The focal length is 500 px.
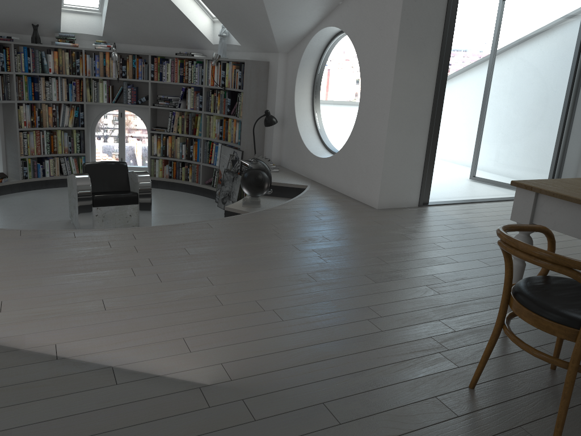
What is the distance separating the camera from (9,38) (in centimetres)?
665

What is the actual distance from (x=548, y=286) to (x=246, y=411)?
4.22 feet

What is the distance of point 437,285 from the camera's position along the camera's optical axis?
10.5ft

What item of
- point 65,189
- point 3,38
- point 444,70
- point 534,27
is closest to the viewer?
point 444,70

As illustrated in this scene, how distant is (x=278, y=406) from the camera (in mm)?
1936

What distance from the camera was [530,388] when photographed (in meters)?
2.18

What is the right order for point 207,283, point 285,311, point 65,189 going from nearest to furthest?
point 285,311, point 207,283, point 65,189

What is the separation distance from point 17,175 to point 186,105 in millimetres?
2588

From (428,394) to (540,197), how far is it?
3.63 ft

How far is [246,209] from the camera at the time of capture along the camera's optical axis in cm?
524

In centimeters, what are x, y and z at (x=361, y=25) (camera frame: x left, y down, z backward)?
(-72, -179, -507)

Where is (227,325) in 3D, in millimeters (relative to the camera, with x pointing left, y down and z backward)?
(316, 610, -2515)

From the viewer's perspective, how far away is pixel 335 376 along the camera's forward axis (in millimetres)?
2157

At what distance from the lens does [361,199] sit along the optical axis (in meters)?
5.21

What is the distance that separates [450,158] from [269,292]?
623cm

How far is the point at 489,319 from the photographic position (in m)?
2.79

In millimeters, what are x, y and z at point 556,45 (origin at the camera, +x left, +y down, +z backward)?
(-12795, -7562, -24208)

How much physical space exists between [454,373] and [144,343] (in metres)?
1.40

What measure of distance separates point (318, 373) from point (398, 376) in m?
0.35

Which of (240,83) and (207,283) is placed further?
(240,83)

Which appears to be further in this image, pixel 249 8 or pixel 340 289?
pixel 249 8

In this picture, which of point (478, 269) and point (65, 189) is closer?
point (478, 269)

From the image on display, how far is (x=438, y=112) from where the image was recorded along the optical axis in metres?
5.04
